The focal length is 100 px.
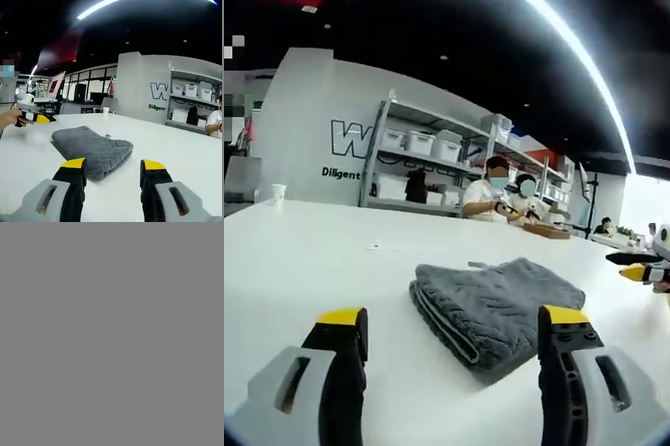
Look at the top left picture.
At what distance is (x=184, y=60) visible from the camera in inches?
85.71

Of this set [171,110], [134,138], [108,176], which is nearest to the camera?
[108,176]

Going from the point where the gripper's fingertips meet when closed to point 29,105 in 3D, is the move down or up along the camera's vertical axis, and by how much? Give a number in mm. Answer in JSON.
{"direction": "up", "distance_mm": 84}

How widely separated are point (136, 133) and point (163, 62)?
3.19 metres

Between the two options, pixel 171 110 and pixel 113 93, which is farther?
pixel 113 93

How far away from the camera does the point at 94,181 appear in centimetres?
16.6

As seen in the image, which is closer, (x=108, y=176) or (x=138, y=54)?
(x=108, y=176)

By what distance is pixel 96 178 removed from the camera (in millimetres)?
178

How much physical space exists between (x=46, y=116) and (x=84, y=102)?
2.73 metres

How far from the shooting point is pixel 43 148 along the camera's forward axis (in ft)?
0.81

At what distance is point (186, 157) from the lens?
10.53 inches

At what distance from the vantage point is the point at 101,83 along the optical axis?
4.71m

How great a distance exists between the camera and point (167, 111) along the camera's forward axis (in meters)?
2.08

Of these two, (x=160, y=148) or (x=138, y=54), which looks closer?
(x=160, y=148)

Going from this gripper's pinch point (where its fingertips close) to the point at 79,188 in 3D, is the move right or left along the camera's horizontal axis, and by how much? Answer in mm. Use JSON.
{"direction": "left", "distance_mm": 33}

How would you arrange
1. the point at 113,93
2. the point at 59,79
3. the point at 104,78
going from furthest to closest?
the point at 104,78
the point at 113,93
the point at 59,79

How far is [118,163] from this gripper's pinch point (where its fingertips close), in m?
0.12

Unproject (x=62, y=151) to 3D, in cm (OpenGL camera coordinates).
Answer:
(-13.9, -11.8, -24.0)

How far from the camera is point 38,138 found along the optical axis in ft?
0.97

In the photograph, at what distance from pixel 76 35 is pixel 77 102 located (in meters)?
2.32

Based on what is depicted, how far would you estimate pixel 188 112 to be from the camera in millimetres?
1958

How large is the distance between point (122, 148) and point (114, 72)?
14.641ft

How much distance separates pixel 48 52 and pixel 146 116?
3047 mm

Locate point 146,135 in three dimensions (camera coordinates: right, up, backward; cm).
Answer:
(20.8, -14.1, -53.2)

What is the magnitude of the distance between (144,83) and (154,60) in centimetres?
97.7

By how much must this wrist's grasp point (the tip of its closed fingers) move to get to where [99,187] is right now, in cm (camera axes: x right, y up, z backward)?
(-3.3, -9.5, -2.7)

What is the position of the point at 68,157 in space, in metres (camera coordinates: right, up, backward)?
(-0.112, -0.122, -0.222)
